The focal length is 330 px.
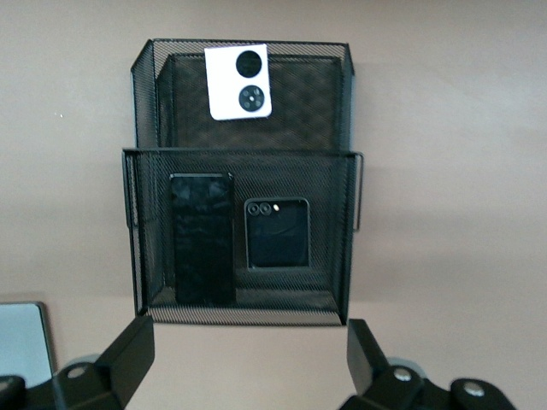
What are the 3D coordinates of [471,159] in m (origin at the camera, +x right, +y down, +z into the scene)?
(0.296, -0.071, 0.497)

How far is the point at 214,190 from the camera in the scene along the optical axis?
0.366m

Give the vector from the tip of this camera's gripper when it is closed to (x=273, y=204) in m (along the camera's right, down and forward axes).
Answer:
(0.009, -0.062, 0.203)

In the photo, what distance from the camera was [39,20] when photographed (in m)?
0.465

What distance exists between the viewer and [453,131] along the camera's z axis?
490 mm

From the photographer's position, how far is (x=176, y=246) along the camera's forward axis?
378mm

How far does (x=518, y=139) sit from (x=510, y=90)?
0.243 feet

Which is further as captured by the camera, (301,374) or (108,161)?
(301,374)

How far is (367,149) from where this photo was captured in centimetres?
49.6

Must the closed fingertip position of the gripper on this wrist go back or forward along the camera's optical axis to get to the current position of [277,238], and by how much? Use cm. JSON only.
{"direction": "forward", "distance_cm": 20.9}

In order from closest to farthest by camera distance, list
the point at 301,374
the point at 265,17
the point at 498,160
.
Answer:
the point at 265,17 < the point at 498,160 < the point at 301,374

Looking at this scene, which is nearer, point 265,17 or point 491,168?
point 265,17

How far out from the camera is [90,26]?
46.7cm

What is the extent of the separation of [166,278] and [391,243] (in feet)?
1.131

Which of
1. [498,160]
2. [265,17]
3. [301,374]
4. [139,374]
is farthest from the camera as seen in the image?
[301,374]

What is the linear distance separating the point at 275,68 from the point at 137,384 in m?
0.438

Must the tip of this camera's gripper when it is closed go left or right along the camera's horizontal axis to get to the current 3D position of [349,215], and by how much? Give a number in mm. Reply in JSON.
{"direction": "right", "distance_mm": 95}

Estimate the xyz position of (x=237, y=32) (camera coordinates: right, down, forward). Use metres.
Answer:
(-0.055, -0.248, 0.468)

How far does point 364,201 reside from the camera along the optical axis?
0.509 metres

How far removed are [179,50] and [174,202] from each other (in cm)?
23.1

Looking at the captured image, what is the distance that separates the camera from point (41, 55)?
473 millimetres

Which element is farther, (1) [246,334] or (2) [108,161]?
(1) [246,334]

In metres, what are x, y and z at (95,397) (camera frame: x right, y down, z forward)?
(-0.052, 0.055, 0.094)

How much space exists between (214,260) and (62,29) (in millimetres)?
401

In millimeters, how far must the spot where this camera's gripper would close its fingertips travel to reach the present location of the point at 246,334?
417

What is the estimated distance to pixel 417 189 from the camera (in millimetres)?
505

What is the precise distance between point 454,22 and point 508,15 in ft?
0.249
